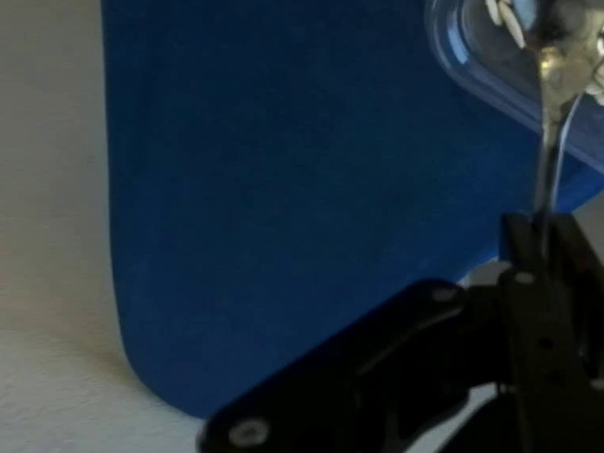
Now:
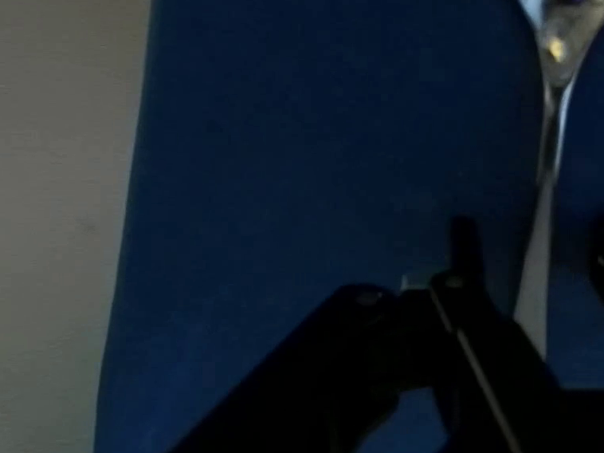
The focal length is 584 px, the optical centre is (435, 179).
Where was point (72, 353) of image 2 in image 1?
[93, 245]
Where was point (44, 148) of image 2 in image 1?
[47, 101]
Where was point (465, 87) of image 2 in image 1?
[269, 38]
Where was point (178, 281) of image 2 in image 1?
[145, 162]
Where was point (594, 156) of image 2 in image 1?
[340, 69]
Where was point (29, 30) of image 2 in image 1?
[17, 4]
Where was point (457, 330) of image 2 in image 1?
on the gripper
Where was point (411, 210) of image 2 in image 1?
[259, 106]
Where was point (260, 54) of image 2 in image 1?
[165, 29]
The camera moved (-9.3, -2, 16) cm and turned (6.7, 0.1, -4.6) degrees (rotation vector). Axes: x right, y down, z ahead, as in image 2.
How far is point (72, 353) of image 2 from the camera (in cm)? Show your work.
In image 1: (93, 245)
Lens distortion: small
With the camera's turn undone = (93, 245) rotated by (-6.7, -0.1, 4.6) degrees = (79, 287)
Disparity in y = 287 − 353 = -66 px
Pixels from centre = 287 − 179 = 108 px
Depth = (focal length × move down − pixels from centre × move ahead) / disparity = (584 × (-2) − 108 × 16) / (-66) = (-1168 − 1728) / (-66) = -2896 / (-66) = 43.9 cm
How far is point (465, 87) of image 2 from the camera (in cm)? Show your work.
In image 1: (269, 38)
Lens distortion: small
With the camera's turn undone = (269, 38) rotated by (-6.7, -0.1, 4.6) degrees = (280, 96)
Disparity in x = 280 − 465 = -185 px
Pixels from centre = 280 − 435 = -155 px
Depth = (focal length × move right − pixels from centre × move ahead) / disparity = (584 × (-9.3) − (-155) × 16) / (-185) = (-5431.2 − (-2480)) / (-185) = -2951.2 / (-185) = 16.0 cm
